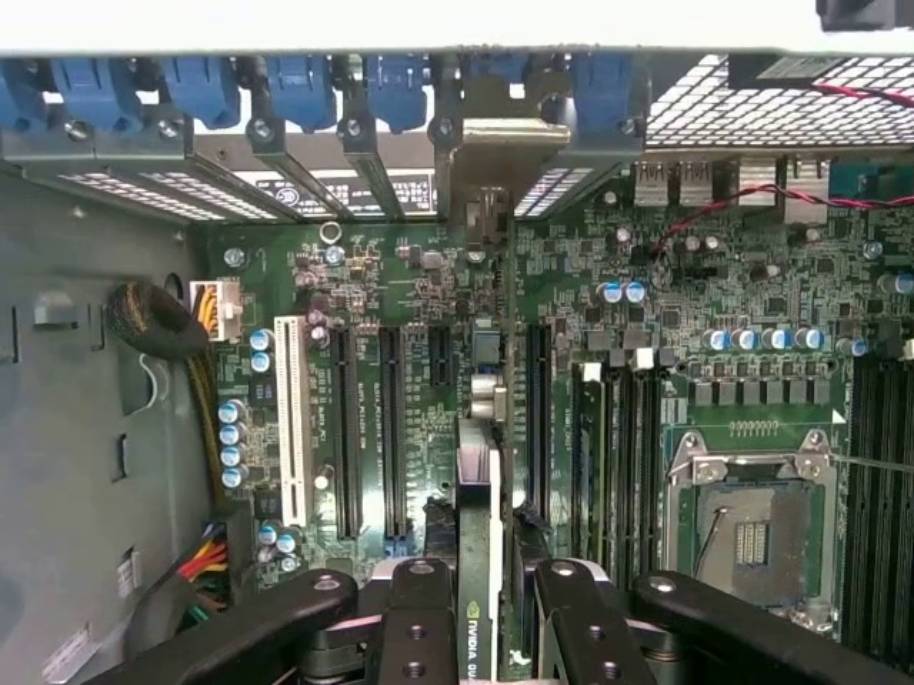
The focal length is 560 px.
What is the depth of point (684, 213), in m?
0.234
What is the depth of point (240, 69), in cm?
11.7
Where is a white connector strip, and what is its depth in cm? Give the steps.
Position in the image: (287, 327)
Edge pixels: (289, 316), (298, 526)
Span in pixels = sqrt((298 - 289)**2 + (526 - 316)**2) = 210 px
Real span ~ 8.5 cm
Depth = focal length * real span / span in pixels = 560 * 8.5 / 210 = 22.7 cm
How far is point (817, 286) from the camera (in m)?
0.240
